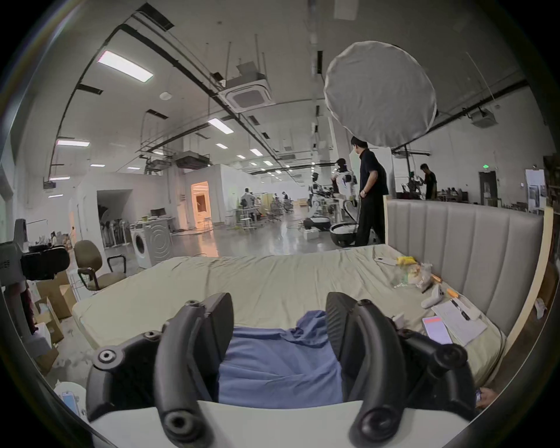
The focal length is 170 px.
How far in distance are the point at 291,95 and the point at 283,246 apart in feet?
19.65

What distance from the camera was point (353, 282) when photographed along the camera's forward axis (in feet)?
2.33

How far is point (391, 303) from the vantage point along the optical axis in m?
0.49

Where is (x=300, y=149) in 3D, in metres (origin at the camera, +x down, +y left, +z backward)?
(-3.816, -1.018, -7.855)

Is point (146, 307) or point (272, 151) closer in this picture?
point (146, 307)

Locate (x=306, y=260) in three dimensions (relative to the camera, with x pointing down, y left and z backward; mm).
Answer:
(246, -175, -1082)

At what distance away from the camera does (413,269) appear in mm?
606

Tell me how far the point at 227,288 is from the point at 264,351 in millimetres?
462

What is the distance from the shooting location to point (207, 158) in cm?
716.4

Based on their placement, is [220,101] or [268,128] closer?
[220,101]

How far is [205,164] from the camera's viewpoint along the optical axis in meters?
7.07

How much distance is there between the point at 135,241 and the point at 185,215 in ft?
18.07

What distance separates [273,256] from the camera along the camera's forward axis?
1.24 m

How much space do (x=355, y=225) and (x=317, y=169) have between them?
17.461ft

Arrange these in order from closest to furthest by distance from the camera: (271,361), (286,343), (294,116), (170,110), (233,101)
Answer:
1. (271,361)
2. (286,343)
3. (233,101)
4. (170,110)
5. (294,116)

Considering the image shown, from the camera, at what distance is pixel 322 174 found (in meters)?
7.27

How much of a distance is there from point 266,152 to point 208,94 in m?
5.04

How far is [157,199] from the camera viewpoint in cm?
639.3

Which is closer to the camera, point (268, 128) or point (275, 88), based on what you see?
point (275, 88)

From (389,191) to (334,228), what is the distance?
1.25 meters

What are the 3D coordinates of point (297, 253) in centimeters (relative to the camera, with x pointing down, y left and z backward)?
(50.9, -29.5, -287.3)

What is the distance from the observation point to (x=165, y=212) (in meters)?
6.60

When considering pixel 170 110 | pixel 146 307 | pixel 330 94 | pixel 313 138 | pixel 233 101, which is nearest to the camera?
pixel 146 307
